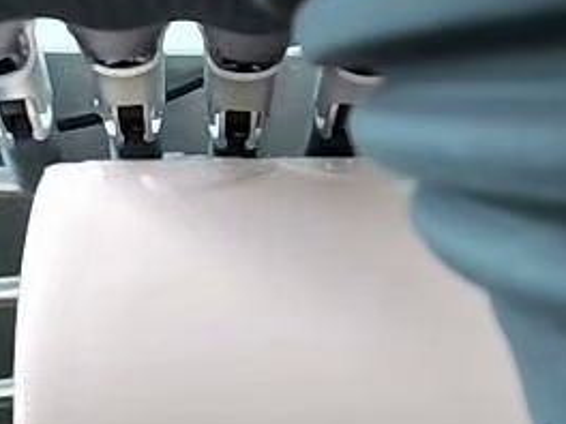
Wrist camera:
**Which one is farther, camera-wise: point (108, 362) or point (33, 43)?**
Point (33, 43) is farther.

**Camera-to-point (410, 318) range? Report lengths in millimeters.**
Close to 107 mm.

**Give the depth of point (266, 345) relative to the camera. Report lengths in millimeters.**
105 mm, roughly.

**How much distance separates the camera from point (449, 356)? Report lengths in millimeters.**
106 mm from the camera.

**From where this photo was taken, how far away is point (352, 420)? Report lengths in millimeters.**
Around 103 mm.

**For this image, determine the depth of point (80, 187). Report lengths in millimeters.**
The camera is 118 mm from point (80, 187).

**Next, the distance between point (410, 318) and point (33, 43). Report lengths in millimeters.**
approx 86 mm

